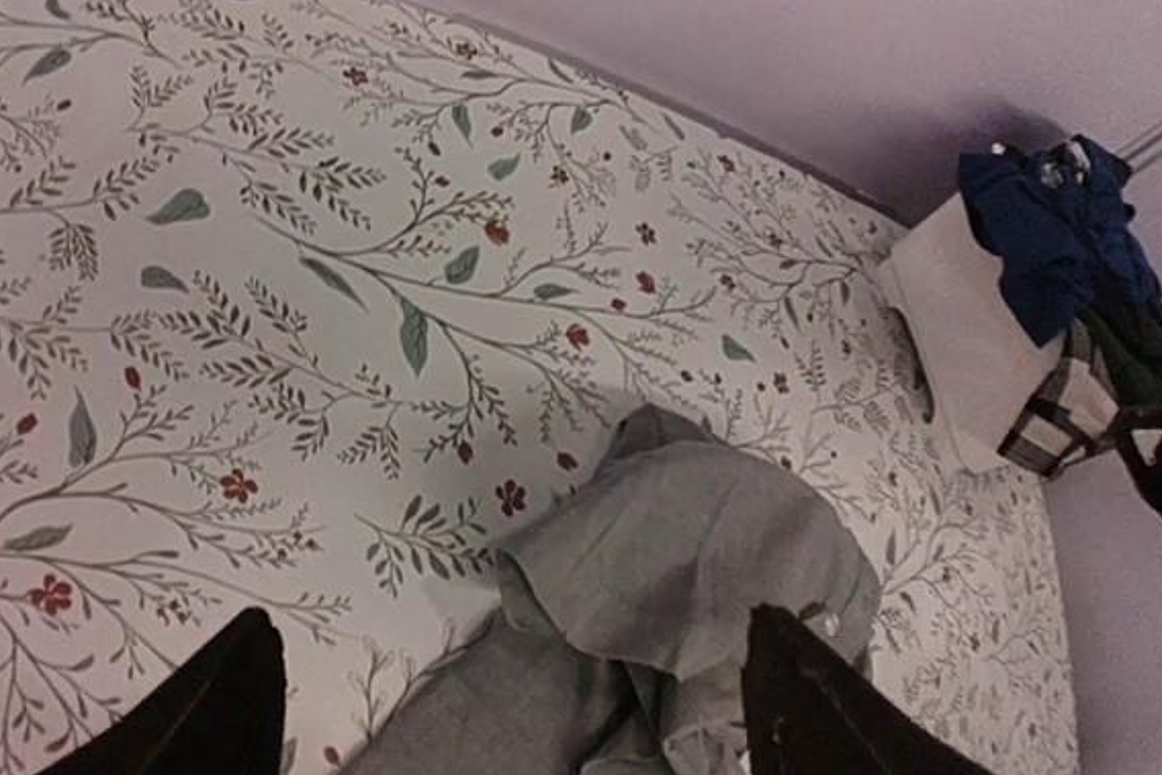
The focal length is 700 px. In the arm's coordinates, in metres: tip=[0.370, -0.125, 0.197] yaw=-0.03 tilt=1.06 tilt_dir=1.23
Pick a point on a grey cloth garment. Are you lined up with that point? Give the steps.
Grey cloth garment: at (602, 690)
Where the gripper would land if lowered straight down: (273, 645)
Error right in the picture ≈ 0.144 m
Error up in the picture ≈ -0.015 m
Picture right, in the arm's axes = (cos(yaw), sin(yaw)) = (cos(-0.03), sin(-0.03)) = (1.000, -0.030)
Picture up, in the arm's axes = (-sin(yaw), cos(yaw)) = (0.030, 1.000)
Move = error right * picture right + error up * picture up = 0.144 * (1.000, -0.030) + (-0.015) * (0.030, 1.000) = (0.144, -0.019) m
New position = tip + move = (0.370, -0.125) + (0.144, -0.019) = (0.514, -0.144) m
Length of the move = sqrt(0.144^2 + (-0.019)^2) = 0.145 m
Lined up (within 0.02 m)? 0.145 >= 0.02, so no
